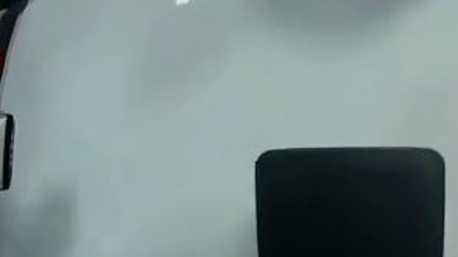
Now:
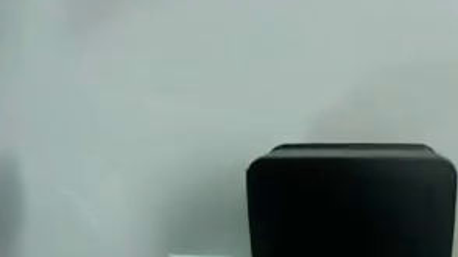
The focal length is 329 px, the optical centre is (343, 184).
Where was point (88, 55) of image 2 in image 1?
[164, 111]
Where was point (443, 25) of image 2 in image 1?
[435, 117]
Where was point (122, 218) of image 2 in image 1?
[188, 243]
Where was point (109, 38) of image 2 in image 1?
[186, 101]
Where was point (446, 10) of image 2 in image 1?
[438, 106]
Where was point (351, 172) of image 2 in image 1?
moved
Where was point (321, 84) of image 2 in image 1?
hidden
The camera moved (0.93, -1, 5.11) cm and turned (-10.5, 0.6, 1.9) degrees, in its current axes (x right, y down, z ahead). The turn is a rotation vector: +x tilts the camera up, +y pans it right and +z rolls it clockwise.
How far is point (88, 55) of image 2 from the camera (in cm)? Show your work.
Same point in image 1: (164, 111)
Lens distortion: too large to triangulate
Depth by eye ≈ 11.2 cm
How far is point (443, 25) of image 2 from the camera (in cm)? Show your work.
Same point in image 1: (435, 117)
Lens distortion: too large to triangulate
Depth by eye ≈ 9.3 cm
